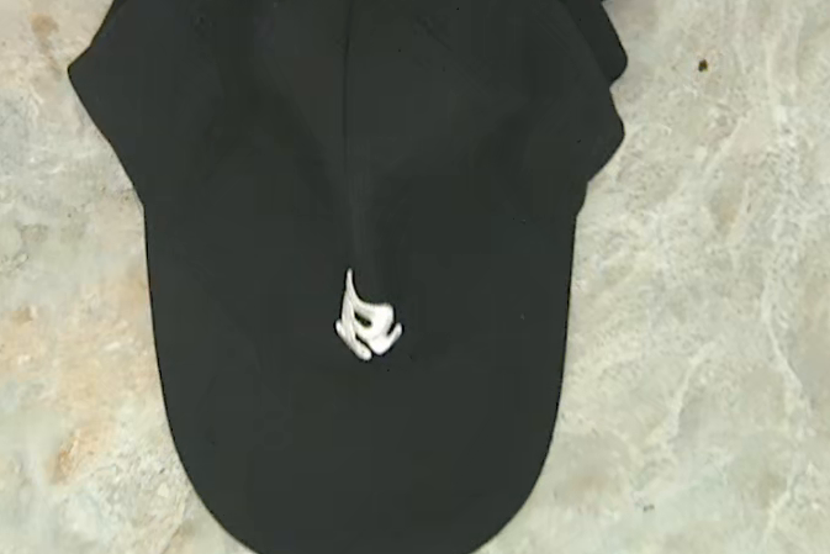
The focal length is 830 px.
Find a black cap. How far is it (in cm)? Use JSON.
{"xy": [342, 90], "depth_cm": 24.5}
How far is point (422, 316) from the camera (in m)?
0.302
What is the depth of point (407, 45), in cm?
24.2
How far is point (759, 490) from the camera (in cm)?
34.5
